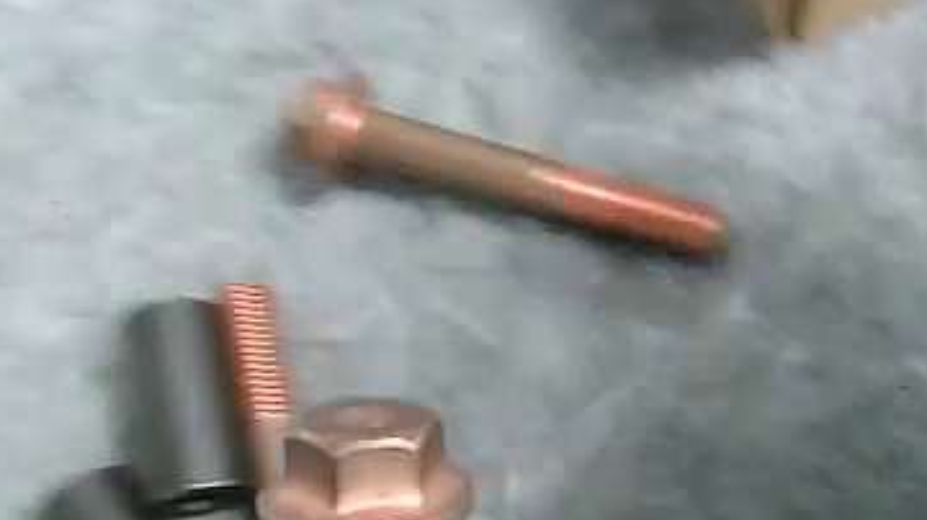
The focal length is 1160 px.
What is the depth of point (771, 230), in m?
0.188
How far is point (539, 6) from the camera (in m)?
0.207
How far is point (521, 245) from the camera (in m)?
0.196
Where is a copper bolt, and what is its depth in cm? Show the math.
Location: (343, 132)
Edge pixels: (290, 107), (697, 254)
Apparent size = √((697 - 290)² + (254 - 107)²) = 433 px
True size ≈ 7.2 cm
Distance from the camera = focal length · true size / apparent size = 1160 · 7.2 / 433 = 19.3 cm
